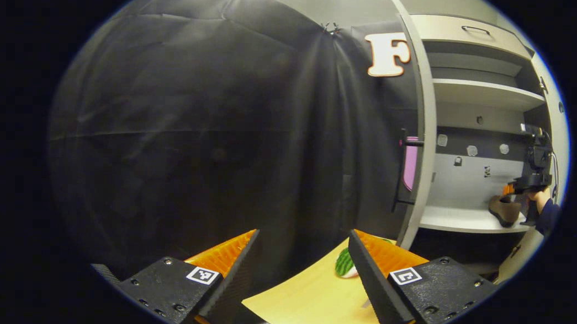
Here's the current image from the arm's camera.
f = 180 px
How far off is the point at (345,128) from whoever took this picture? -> About 921 mm.
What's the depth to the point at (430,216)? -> About 408 mm.
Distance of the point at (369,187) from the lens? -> About 886 mm.
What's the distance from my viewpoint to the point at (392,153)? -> About 775 mm.
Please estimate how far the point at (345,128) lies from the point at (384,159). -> About 287 mm.
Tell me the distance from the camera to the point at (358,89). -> About 833 mm.
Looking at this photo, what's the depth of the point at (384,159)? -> About 811 mm.
